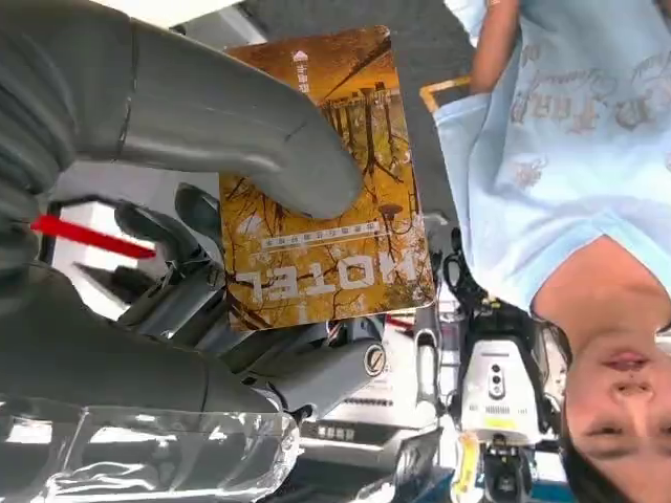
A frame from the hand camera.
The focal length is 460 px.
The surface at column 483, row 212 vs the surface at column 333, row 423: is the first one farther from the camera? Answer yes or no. No.
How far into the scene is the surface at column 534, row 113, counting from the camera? 0.615m.
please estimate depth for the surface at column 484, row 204 0.648m.
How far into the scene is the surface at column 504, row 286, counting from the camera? 0.654m.
